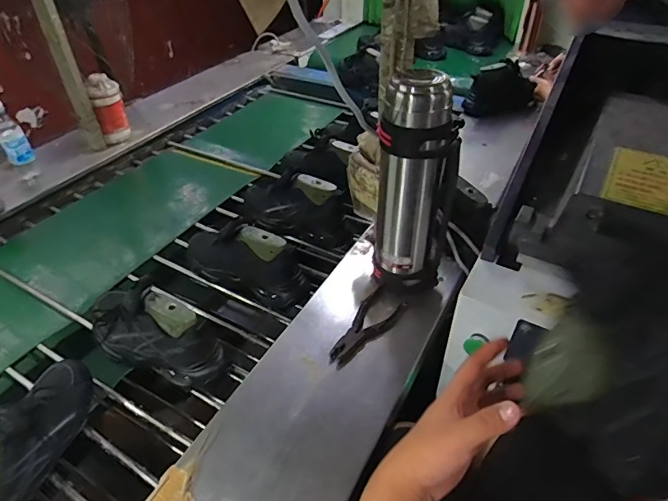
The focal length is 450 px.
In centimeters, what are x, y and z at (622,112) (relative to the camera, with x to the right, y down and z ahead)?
(55.2, -26.4, 85.3)

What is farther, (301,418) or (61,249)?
(61,249)

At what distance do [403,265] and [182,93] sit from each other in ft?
4.815

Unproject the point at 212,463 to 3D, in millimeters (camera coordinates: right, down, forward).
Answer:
(-170, 297, 626)

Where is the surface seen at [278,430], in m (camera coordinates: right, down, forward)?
(-0.082, 0.268, 0.669)

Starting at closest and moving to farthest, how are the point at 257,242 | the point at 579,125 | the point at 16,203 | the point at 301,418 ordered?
the point at 301,418
the point at 257,242
the point at 579,125
the point at 16,203

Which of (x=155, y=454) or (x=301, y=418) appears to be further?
(x=155, y=454)

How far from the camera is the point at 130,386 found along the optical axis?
1087 millimetres

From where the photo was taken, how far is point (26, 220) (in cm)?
115.8

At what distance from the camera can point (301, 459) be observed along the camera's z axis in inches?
25.04

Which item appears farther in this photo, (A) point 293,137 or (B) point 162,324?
(A) point 293,137

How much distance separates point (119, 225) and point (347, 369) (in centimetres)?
76.7

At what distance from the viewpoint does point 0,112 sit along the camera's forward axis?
113.1cm

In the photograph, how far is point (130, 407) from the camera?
754 millimetres

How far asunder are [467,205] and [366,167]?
209 mm

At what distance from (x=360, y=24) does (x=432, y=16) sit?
1.869 metres

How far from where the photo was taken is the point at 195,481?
614 mm

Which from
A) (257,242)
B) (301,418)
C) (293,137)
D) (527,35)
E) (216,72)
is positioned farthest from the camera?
(527,35)

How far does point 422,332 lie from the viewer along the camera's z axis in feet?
2.874

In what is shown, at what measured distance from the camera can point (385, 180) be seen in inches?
30.42

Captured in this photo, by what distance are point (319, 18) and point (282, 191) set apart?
191.8 cm

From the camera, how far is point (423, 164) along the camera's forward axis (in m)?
0.713

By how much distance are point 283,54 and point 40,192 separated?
3.850 ft
